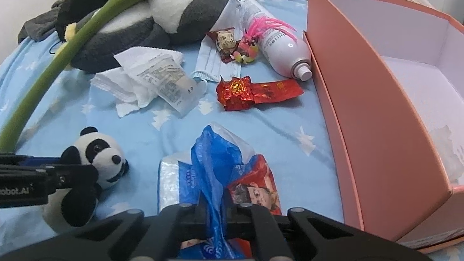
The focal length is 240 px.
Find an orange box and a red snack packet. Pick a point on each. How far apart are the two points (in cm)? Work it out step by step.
Orange box: pixel (388, 58), depth ≈ 32.2 cm
Red snack packet: pixel (239, 93), depth ≈ 27.5 cm
Gap in the image plane ≈ 29.7 cm
Depth gap = 32.2 − 27.5 = 4.7 cm
Total distance = √(gap in the image plane² + depth gap²) = √(29.7² + 4.7²) = 30.1 cm
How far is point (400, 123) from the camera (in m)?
0.099
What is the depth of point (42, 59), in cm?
46.7
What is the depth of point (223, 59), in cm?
35.3
